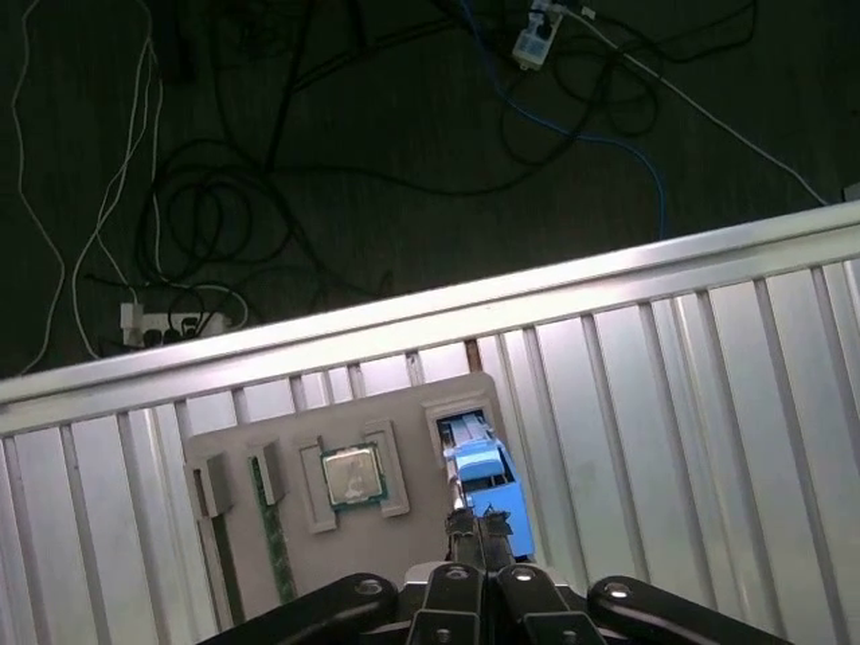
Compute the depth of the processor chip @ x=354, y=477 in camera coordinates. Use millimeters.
327mm

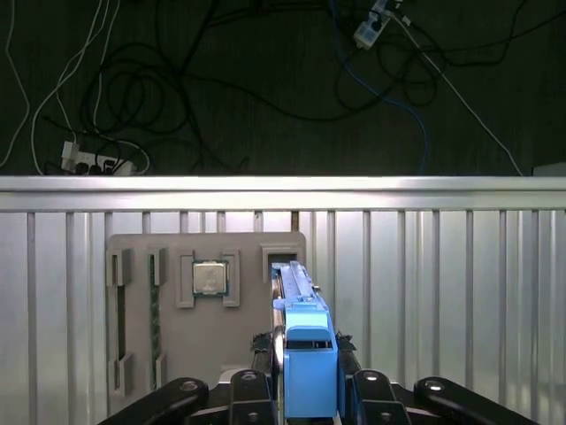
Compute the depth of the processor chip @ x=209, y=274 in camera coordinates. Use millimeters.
353mm

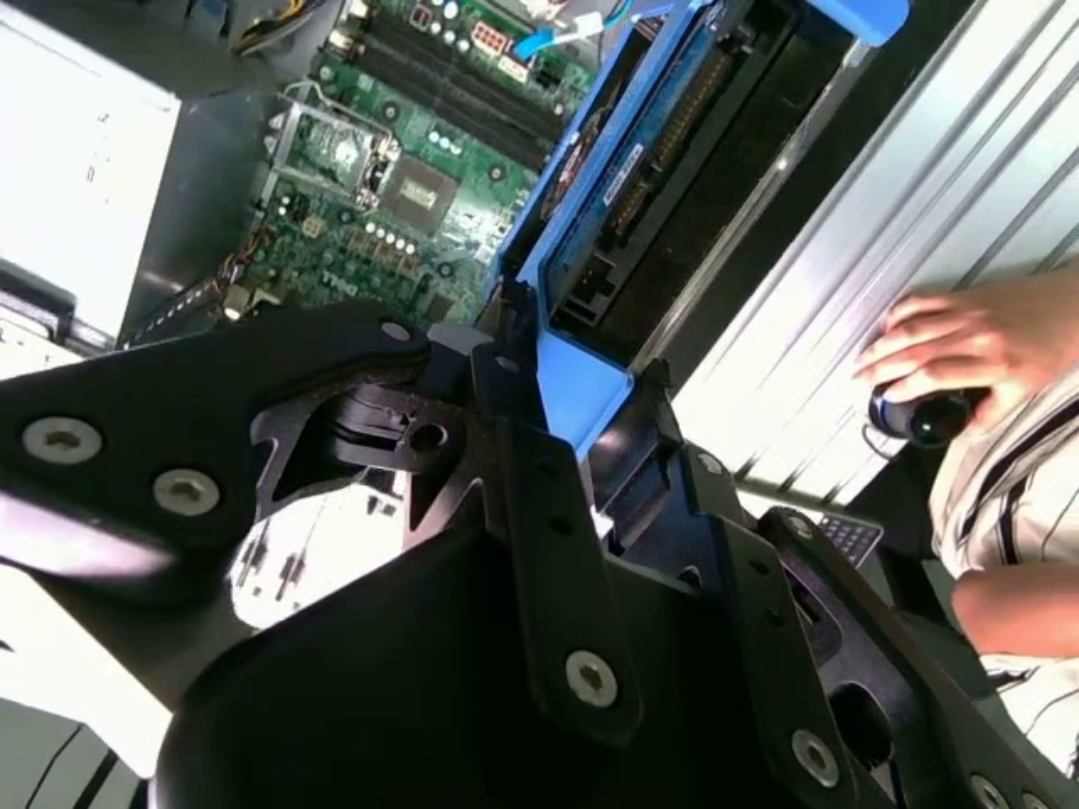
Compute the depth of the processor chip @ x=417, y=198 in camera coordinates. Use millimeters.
436mm

